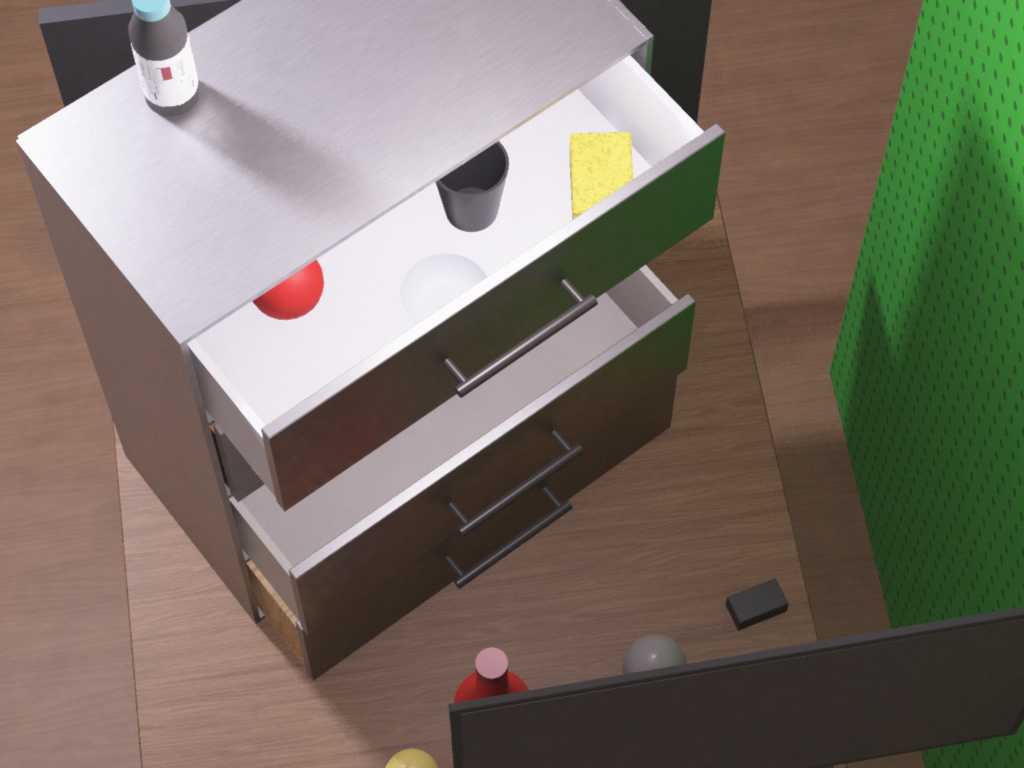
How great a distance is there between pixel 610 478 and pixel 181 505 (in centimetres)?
47.0

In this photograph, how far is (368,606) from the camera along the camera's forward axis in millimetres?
2406

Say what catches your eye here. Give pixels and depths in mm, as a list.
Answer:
- sponge (598,167): 2152 mm
- bottle (163,57): 1967 mm

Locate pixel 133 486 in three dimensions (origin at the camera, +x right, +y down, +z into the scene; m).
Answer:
(-0.414, 0.112, 2.577)

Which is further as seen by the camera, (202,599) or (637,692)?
(202,599)

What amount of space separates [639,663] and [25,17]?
1.70m

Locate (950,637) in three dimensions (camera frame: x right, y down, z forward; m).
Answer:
(0.383, 0.222, 2.059)

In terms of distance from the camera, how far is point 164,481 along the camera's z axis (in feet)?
8.07

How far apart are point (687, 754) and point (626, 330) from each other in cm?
48.0

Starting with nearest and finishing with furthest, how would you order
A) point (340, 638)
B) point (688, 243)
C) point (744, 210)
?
point (340, 638) < point (688, 243) < point (744, 210)

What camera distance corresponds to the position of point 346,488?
7.852 ft

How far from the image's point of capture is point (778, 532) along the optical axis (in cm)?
255.0

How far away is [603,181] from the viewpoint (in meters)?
2.15

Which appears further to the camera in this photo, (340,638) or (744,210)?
(744,210)

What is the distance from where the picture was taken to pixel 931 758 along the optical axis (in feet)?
9.88

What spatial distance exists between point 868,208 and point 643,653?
1220mm

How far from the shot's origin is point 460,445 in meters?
2.42

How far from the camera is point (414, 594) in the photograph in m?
2.47
